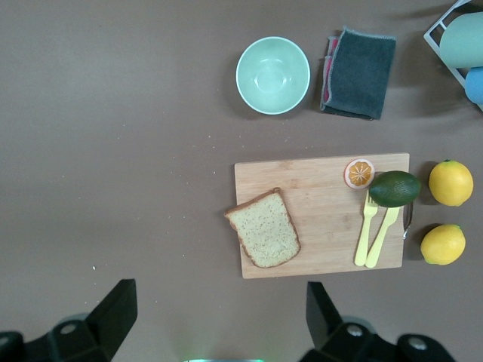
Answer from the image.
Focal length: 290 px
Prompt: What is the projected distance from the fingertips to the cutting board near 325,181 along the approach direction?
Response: About 0.390 m

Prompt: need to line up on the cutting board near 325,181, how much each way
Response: Right 0.170 m; up 0.016 m

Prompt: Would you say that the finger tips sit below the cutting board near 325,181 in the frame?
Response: Yes

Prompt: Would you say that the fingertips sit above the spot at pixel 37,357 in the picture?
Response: Yes

